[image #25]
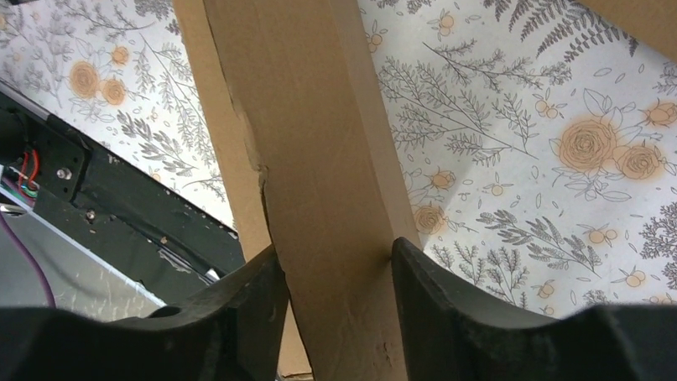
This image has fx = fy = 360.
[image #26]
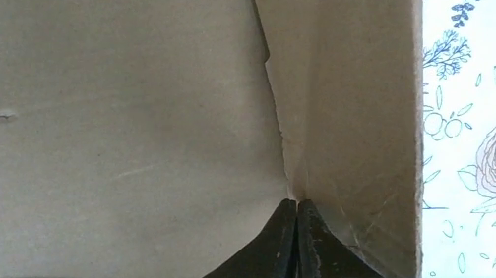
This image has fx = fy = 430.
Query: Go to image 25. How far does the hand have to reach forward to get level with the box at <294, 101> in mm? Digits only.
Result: 34
